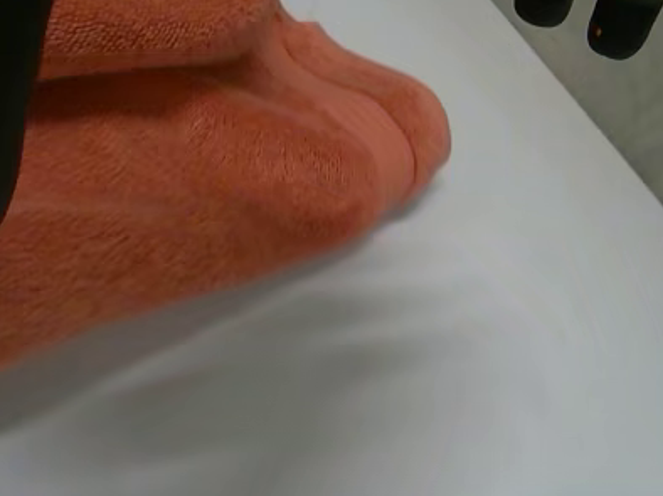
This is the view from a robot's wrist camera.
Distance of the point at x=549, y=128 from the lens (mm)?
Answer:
Depth: 549 mm.
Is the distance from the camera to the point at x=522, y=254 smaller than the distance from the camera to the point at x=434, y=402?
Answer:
No
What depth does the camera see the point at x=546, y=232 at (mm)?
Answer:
That's 417 mm.
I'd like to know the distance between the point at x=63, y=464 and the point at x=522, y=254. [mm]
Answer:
Roughly 277 mm.
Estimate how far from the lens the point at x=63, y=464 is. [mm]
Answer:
About 181 mm.
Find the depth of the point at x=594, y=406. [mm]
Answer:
328 mm, roughly.
